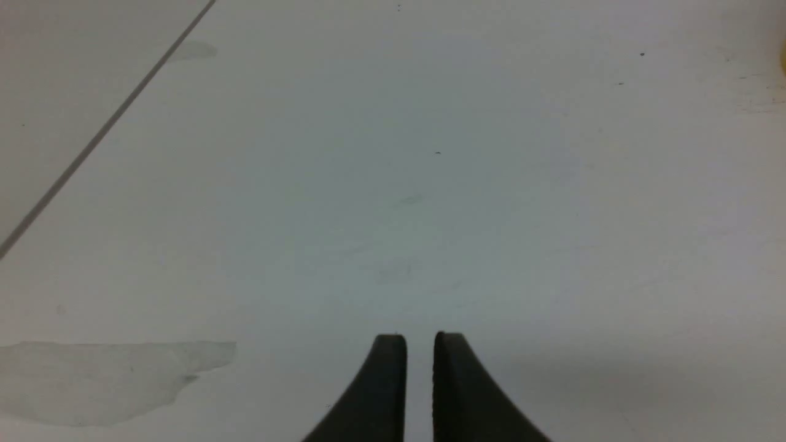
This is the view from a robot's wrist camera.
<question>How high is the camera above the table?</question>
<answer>The camera is at 215 mm.</answer>
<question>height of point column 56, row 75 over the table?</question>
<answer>Its height is 0 mm.</answer>
